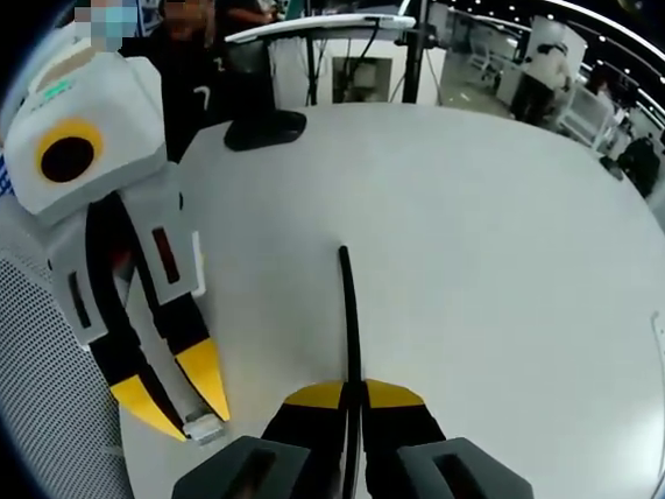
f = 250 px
> Need depth of point x=278, y=245 from the camera.
The estimated depth of point x=278, y=245 from the camera is 172 mm.
> Find the depth of point x=182, y=237.
The camera sees point x=182, y=237 at a depth of 101 mm.
> Compare the depth of point x=495, y=363 and point x=467, y=226. Which is farther?
In terms of distance to the camera, between point x=495, y=363 and point x=467, y=226 the larger belongs to point x=467, y=226.
> farther from camera: point x=224, y=212 or point x=494, y=89?
Between point x=224, y=212 and point x=494, y=89, the one lying at greater depth is point x=494, y=89.
> Depth estimate for point x=335, y=136, please.
The photo places point x=335, y=136 at a depth of 262 mm.
